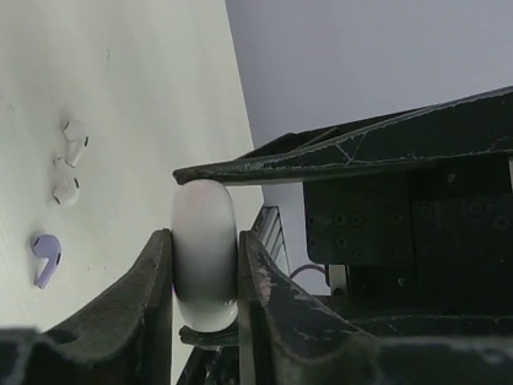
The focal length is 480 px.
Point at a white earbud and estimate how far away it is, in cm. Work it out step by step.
Position in the image: (74, 131)
Edge pixels: (75, 120), (77, 163)
Apparent size = sqrt((77 - 75)^2 + (163 - 120)^2) = 43 px
True size: about 3.0 cm
Depth = focal length * true size / apparent size = 480 * 3.0 / 43 = 33.5 cm
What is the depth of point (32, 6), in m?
0.315
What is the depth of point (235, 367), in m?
0.577
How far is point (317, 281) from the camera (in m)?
0.933
